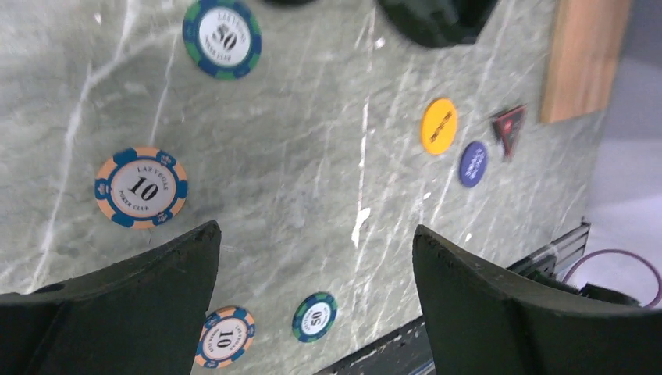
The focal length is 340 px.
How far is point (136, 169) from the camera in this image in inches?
6.24

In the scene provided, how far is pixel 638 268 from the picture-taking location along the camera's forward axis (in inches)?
25.81

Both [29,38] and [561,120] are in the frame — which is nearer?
[29,38]

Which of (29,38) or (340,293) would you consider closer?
(29,38)

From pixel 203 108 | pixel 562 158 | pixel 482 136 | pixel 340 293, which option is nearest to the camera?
pixel 203 108

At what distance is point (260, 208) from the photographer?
0.21 metres

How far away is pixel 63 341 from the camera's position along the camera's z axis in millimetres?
61

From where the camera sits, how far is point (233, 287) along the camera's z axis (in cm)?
20.7

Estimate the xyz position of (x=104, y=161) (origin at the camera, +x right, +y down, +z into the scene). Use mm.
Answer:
(-102, -13, 151)

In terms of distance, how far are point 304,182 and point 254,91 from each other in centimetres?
6.6

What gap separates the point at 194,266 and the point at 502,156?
366 millimetres

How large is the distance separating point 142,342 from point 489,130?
0.36 m

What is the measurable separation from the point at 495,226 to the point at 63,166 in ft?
1.39

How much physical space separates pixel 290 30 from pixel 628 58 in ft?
2.32

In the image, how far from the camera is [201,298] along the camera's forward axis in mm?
124

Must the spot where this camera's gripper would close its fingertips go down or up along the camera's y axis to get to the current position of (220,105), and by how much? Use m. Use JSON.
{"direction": "up", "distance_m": 0.062}

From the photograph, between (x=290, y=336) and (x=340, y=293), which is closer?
(x=290, y=336)

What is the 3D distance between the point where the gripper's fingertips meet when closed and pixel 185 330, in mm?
64

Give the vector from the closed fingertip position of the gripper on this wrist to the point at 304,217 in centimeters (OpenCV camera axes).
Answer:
(-1.1, 0.1, 7.9)

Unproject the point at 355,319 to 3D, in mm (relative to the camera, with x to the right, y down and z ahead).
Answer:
(22, 111, 288)

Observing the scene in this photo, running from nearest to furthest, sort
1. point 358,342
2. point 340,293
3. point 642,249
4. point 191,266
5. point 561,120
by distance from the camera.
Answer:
point 191,266, point 340,293, point 358,342, point 561,120, point 642,249

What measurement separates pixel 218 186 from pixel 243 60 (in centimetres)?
6.9

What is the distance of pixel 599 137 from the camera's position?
60.2 centimetres

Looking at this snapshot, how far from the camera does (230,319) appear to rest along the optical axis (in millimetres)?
208

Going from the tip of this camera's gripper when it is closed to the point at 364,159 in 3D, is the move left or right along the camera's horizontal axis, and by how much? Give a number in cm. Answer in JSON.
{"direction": "right", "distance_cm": 3.1}

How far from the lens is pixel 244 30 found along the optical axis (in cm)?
17.4

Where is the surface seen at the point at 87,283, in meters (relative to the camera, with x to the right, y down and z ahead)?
(-0.057, 0.022, 0.079)
